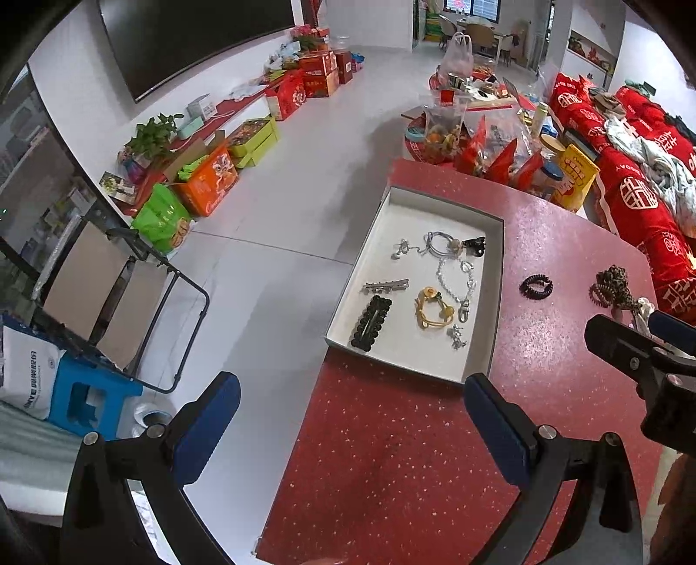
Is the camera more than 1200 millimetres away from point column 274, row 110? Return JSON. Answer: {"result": true}
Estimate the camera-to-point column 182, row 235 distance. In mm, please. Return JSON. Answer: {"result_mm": 1153}
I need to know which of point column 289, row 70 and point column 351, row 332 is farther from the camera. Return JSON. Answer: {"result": "point column 289, row 70"}
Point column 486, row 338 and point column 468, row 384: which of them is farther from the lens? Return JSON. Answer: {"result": "point column 486, row 338"}
